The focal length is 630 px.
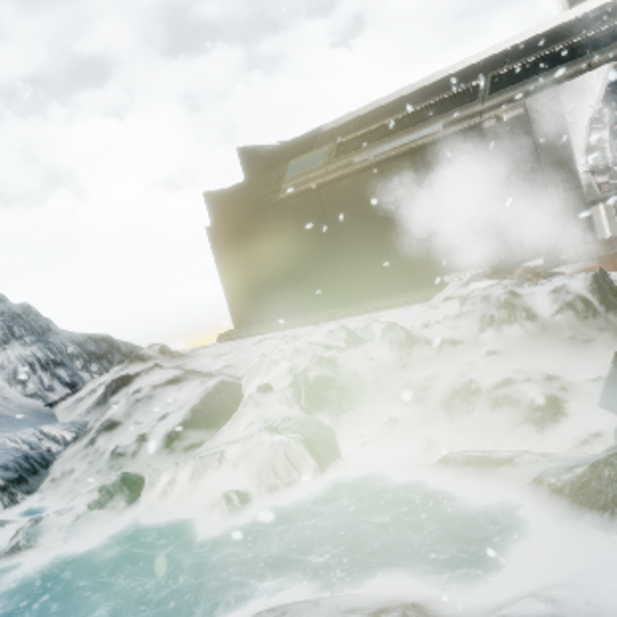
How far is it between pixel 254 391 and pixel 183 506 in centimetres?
249

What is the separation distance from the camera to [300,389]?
26.9ft

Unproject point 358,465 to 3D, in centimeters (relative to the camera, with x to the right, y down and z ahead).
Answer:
(51, 173, 704)

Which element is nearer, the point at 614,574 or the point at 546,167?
the point at 614,574

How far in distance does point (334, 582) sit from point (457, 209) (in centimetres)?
865

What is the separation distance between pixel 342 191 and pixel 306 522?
8493 mm

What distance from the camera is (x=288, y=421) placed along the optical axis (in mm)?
7940

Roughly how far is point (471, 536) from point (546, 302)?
357 cm

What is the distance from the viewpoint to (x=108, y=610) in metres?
5.68

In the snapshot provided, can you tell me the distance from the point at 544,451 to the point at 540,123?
678 cm

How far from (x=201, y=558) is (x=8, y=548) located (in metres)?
2.43

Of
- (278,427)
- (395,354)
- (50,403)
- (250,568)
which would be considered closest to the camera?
(250,568)

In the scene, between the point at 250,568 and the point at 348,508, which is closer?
the point at 250,568

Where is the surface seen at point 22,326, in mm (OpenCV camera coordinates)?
(-7093, 456, 15020)

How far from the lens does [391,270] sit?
13315mm

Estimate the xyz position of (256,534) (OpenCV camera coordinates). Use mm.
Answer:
(-544, 2275, 6332)

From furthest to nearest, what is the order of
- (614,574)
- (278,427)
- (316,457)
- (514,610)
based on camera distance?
(278,427) > (316,457) > (614,574) > (514,610)

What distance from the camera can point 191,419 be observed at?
348 inches

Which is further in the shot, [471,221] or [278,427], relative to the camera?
[471,221]

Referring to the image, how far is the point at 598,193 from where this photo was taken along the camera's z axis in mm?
10528

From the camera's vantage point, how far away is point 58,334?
15.7m

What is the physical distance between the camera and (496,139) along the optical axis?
11808 mm

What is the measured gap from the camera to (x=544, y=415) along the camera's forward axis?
627 cm
